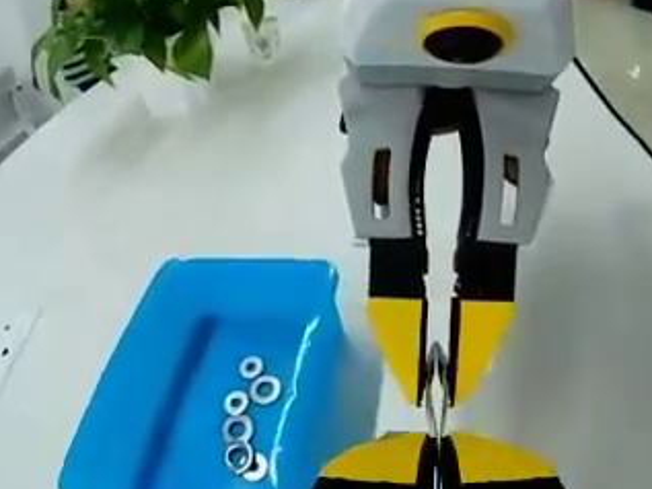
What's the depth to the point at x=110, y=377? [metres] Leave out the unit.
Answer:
0.215
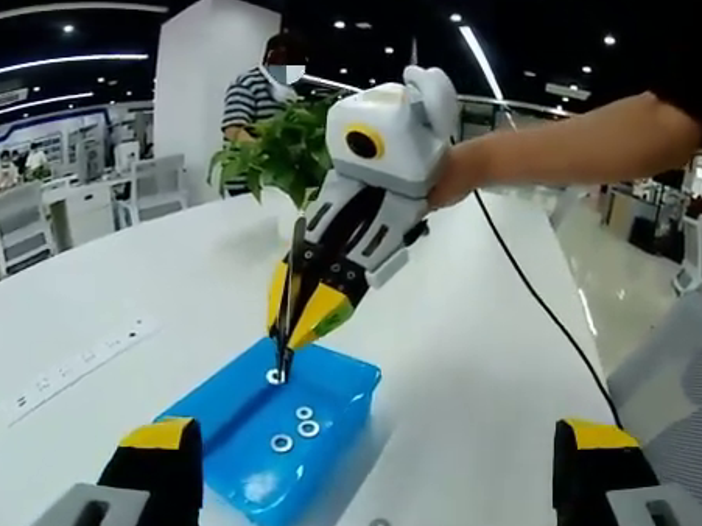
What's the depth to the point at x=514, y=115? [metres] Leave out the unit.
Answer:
5.172
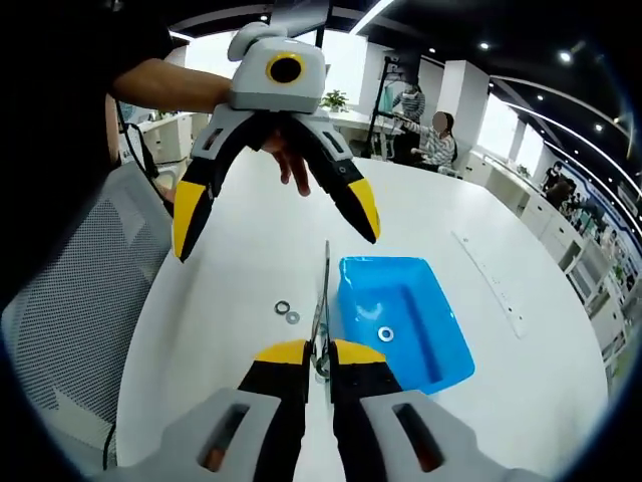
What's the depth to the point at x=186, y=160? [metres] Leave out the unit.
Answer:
2.666
